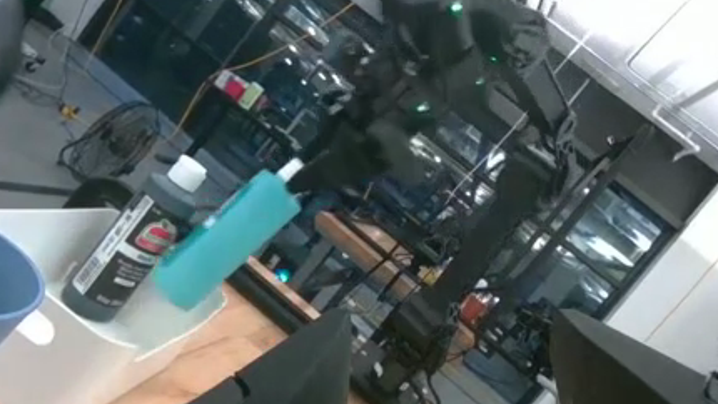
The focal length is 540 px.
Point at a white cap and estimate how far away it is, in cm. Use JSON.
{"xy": [187, 174], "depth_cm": 47.1}
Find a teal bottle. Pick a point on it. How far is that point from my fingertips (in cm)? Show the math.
Where the fingertips would meet: pixel (462, 335), depth: about 11.0 cm
Teal bottle: pixel (262, 207), depth: about 46.9 cm
Ahead = object depth - fingertip depth = 46.9 - 11.0 = 35.9 cm
Right of the fingertips: about -13.9 cm
Down from the fingertips: about -4.8 cm
Total distance = sqrt(ahead^2 + right^2 + down^2) = sqrt(35.9^2 + (-13.9)^2 + (-4.8)^2) = 38.8 cm
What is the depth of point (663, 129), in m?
4.559
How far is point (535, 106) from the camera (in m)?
0.602
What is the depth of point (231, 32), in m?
4.501
